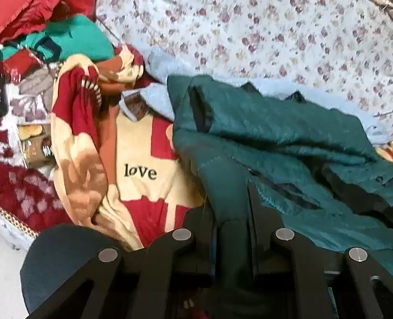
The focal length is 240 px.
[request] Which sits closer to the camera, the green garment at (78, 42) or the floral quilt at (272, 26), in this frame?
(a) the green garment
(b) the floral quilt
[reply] (a) the green garment
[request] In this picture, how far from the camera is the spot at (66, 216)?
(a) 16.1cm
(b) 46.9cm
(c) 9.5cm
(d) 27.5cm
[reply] (d) 27.5cm
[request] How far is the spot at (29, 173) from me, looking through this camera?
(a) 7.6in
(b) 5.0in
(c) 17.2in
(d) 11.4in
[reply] (d) 11.4in
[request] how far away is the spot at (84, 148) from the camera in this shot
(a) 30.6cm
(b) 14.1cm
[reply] (a) 30.6cm
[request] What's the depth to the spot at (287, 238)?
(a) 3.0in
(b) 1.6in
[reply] (a) 3.0in
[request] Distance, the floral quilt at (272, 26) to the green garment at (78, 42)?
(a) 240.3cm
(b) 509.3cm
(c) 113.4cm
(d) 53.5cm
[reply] (d) 53.5cm
